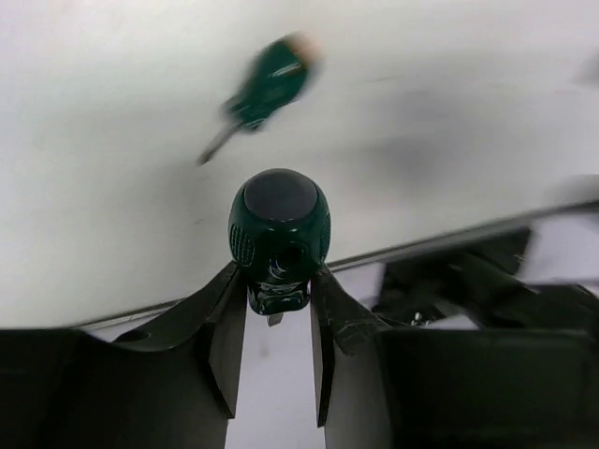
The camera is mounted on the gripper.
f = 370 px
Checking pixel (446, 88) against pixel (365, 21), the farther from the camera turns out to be pixel (446, 88).
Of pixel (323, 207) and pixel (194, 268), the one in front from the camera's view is pixel (323, 207).
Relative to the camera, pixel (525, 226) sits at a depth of 416 millimetres.
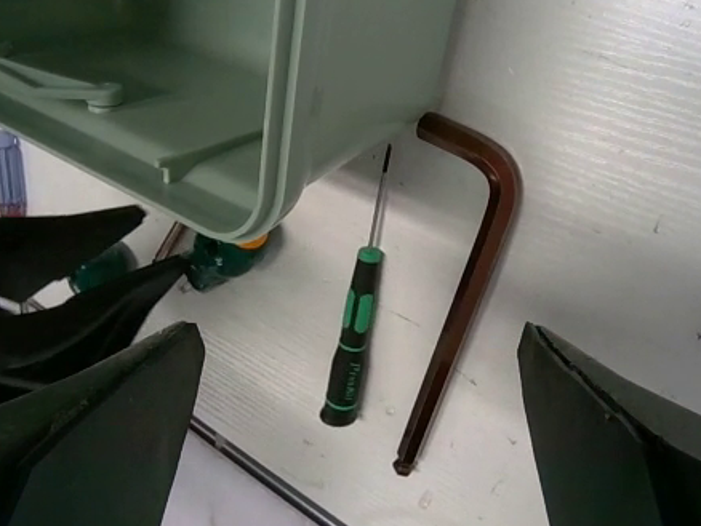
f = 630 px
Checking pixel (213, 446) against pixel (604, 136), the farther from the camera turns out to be pixel (213, 446).
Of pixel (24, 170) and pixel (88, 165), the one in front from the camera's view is pixel (88, 165).
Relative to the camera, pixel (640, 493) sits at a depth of 79 millimetres.
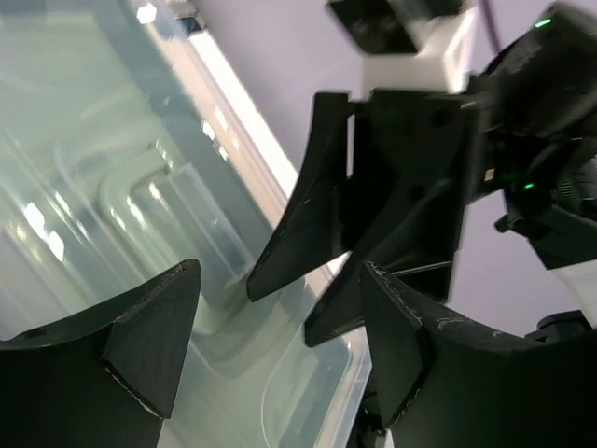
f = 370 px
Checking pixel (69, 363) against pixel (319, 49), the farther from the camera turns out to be pixel (319, 49).
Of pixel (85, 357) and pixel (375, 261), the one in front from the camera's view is pixel (85, 357).
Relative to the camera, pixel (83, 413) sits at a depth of 70 millimetres.
